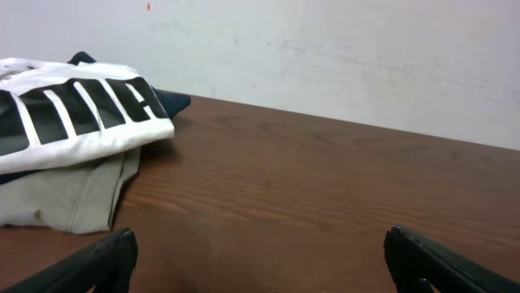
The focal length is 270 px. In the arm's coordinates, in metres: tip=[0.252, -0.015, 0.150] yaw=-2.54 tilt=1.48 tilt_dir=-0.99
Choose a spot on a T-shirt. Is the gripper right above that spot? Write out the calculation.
T-shirt: at (74, 115)
Spot straight below the gripper: below the image
Gap right in the image ≈ -0.180 m
Gap up in the image ≈ 0.181 m
Image right, in the arm's axes = (cos(yaw), sin(yaw)) = (cos(-2.54), sin(-2.54)) = (-0.824, -0.566)
Image up, in the arm's axes = (-sin(yaw), cos(yaw)) = (0.566, -0.824)
Move = gap right * image right + gap up * image up = -0.180 * (-0.824, -0.566) + 0.181 * (0.566, -0.824) = (0.251, -0.047) m
Target = tip + move = (0.252, -0.015) + (0.251, -0.047) = (0.503, -0.062) m
Length of the move = sqrt(0.251^2 + (-0.047)^2) = 0.255 m
Lined up (within 0.02 m)? 0.255 >= 0.02, so no
